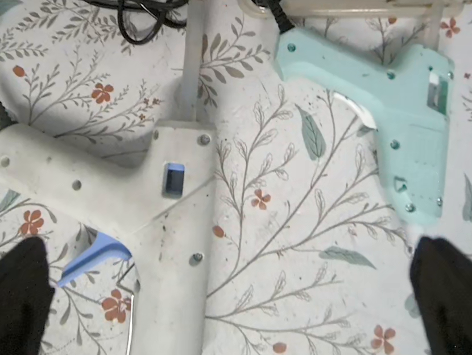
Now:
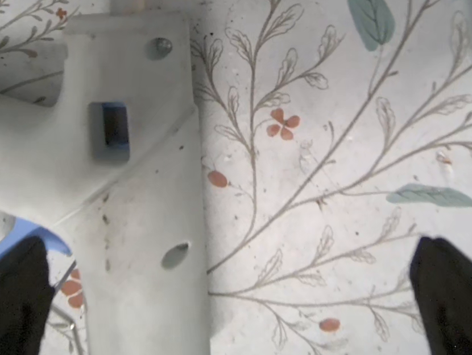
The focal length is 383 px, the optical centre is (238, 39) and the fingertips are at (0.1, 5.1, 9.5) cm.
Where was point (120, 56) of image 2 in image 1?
[186, 140]
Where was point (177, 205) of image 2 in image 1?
[201, 228]
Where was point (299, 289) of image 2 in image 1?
[261, 317]
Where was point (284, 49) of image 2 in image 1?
[265, 153]
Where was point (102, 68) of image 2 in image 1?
[176, 145]
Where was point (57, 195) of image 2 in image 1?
[136, 215]
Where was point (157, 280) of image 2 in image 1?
[185, 271]
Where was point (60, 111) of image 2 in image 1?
[146, 166]
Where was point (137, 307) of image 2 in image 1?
[172, 285]
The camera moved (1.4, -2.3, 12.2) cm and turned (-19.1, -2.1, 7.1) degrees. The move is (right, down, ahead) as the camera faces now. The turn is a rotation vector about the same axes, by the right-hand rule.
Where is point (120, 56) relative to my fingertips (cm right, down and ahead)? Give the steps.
Match in image 1: (186, 140)
Lens distortion: small
With the camera's turn undone = (186, 140) rotated by (19.1, 2.1, -7.1) degrees = (206, 15)
Parallax in x = 206 - 120 = 86 px
Pixels from centre = 206 - 238 = -32 px
Depth = (focal length * move right - pixels from centre * move ahead) / parallax = (383 * 1.4 - (-32) * 12.2) / 86 = (536.2 - (-390.4)) / 86 = 926.6 / 86 = 10.8 cm
Right of the camera = (x - centre x) * depth / focal length = (120 - 238) * 10.8 / 383 = -3.3 cm
Down from the camera = (y - centre y) * depth / focal length = (56 - 39) * 10.8 / 383 = 0.5 cm
Offset = (right, down, depth) - fingertips = (-3.3, 0.5, 10.8) - (0.1, 5.1, 9.5) = (-3.4, -4.6, 1.3) cm
Between the fingers? no
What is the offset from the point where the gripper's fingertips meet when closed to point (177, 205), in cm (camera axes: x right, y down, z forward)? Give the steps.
Match in image 1: (201, 228)
Lens distortion: small
With the camera's turn undone = (201, 228) rotated by (19.1, 2.1, -7.1) degrees = (232, 89)
Parallax in y = 89 - 205 = -116 px
Pixels from centre = 89 - 39 = 50 px
Depth = (focal length * move down - pixels from centre * move ahead) / parallax = (383 * (-2.3) - 50 * 12.2) / (-116) = (-880.9 - 610) / (-116) = -1490.9 / (-116) = 12.9 cm
Right of the camera ≈ -2.0 cm
Down from the camera ≈ 5.2 cm
Offset = (right, down, depth) - fingertips = (-2.0, 5.2, 12.9) - (0.1, 5.1, 9.5) = (-2.1, 0.1, 3.4) cm
Between the fingers? no
